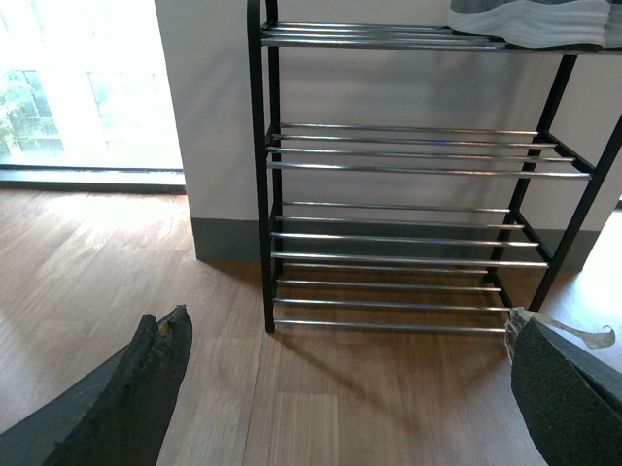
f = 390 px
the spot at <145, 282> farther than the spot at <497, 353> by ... 6 in
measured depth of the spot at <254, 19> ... 18 in
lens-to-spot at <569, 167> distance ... 30 in
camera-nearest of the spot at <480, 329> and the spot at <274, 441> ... the spot at <274, 441>
